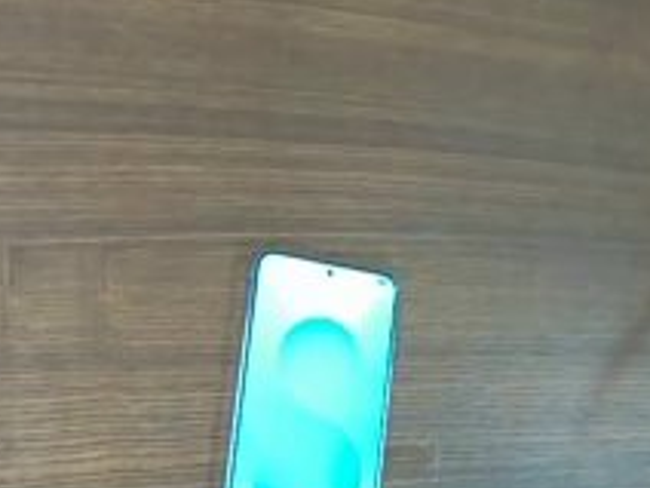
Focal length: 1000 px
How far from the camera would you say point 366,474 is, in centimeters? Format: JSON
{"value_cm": 44.1}

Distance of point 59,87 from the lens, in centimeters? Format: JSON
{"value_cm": 42.9}

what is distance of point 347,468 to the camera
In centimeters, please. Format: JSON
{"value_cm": 43.8}

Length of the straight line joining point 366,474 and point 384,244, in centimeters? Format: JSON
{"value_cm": 10.8}

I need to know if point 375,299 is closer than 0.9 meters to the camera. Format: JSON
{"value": true}

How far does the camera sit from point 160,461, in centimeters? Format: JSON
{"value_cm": 41.4}

